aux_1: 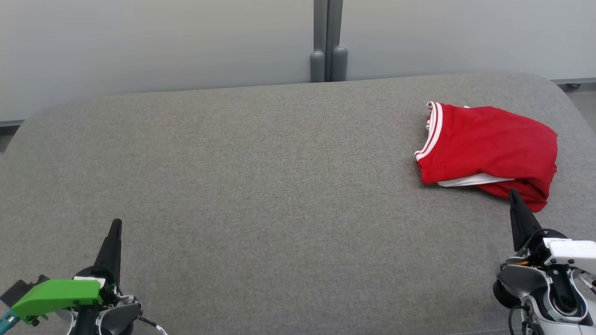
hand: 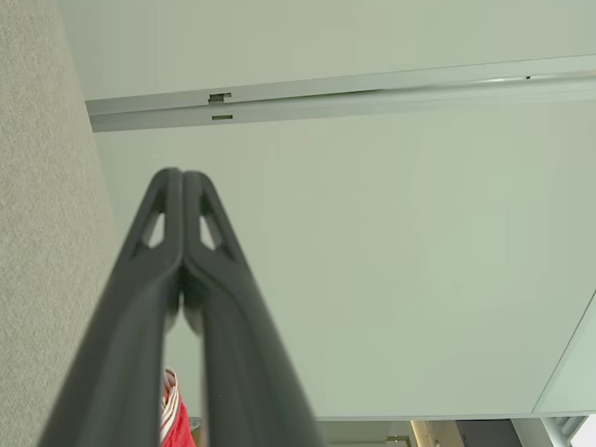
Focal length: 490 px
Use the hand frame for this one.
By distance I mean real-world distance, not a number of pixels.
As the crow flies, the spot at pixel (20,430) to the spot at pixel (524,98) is 29.9 inches.
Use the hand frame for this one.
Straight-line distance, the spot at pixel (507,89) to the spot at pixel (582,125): 5.5 inches.
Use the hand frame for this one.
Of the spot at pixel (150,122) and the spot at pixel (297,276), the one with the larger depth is the spot at pixel (297,276).
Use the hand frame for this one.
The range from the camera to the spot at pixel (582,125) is 32.3 inches.
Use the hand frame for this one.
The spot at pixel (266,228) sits 35.0 inches from the camera.
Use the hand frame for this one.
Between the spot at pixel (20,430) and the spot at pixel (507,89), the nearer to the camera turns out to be the spot at pixel (20,430).
